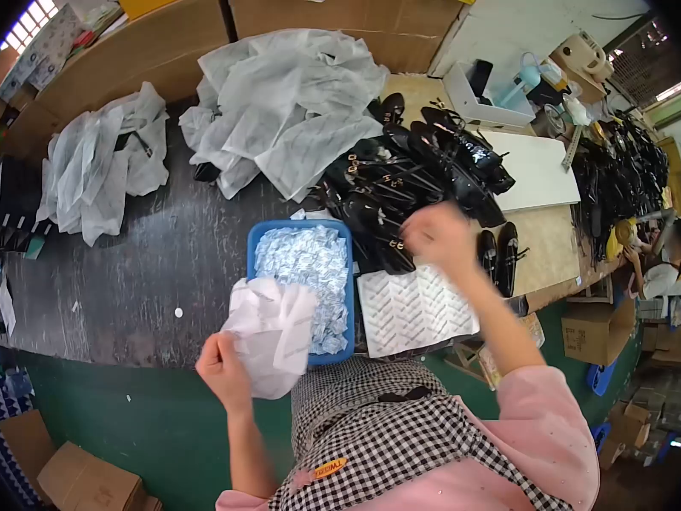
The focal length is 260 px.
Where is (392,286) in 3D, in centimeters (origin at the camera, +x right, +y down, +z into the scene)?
(13.4, 7.9, 65.9)

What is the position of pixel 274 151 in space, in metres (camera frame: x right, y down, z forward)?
(-0.156, -0.249, 0.574)

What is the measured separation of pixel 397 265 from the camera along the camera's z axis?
1.996 ft

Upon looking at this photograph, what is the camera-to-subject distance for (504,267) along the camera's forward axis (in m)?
0.66

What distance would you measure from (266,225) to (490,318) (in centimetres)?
50.2

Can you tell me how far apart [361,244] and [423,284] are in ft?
0.63

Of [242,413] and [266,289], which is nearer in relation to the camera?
[242,413]

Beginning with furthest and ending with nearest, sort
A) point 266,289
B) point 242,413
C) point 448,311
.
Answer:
point 448,311 → point 266,289 → point 242,413

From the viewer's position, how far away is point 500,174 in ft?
1.75

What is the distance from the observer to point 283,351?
1.036 feet

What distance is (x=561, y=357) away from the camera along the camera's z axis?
1529mm

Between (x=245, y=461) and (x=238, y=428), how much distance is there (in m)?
0.06

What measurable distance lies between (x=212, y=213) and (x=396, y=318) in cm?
57.1

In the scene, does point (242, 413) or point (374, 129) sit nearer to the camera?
point (242, 413)

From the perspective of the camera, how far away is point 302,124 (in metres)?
0.57

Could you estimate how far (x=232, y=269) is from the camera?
0.65m

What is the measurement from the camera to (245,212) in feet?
2.20

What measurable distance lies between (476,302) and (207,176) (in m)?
0.72

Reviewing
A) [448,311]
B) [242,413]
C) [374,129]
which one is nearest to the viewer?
[242,413]

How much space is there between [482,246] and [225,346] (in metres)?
0.69

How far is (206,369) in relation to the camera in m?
0.29

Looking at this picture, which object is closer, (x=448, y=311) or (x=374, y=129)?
(x=374, y=129)

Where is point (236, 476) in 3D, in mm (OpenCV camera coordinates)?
(-161, 339, 270)
